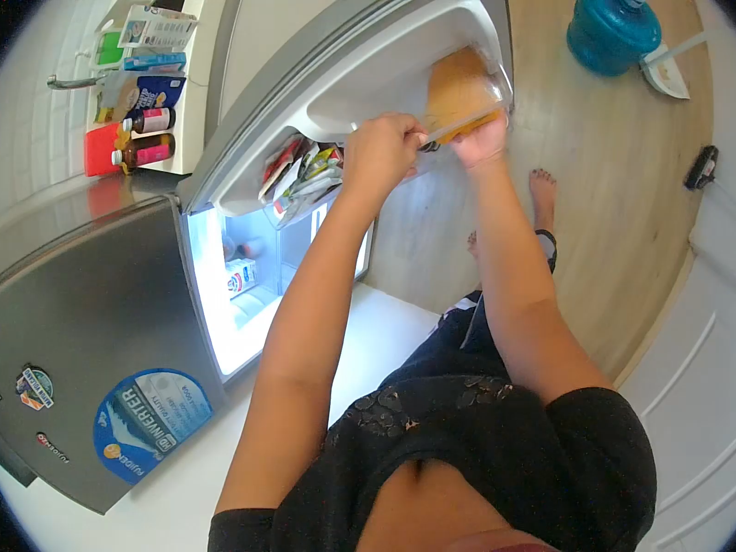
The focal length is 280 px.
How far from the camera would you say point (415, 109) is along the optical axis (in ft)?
1.117

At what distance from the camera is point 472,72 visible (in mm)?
279

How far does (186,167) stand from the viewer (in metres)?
0.372

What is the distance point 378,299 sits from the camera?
132.6 cm

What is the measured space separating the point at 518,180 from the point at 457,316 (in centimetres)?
56.8

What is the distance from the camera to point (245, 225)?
1.096 metres

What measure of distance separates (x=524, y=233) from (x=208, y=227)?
0.683 m

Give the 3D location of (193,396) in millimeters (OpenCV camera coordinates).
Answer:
(-383, 259, 492)

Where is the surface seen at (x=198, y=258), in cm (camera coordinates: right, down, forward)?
(-44.3, -4.7, 64.3)

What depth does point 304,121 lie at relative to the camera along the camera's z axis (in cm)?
27.6

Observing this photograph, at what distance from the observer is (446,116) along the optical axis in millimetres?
323

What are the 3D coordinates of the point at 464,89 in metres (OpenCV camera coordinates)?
(0.123, -0.245, 0.295)

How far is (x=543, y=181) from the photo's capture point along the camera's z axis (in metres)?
0.831

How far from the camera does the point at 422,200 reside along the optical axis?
1135 mm
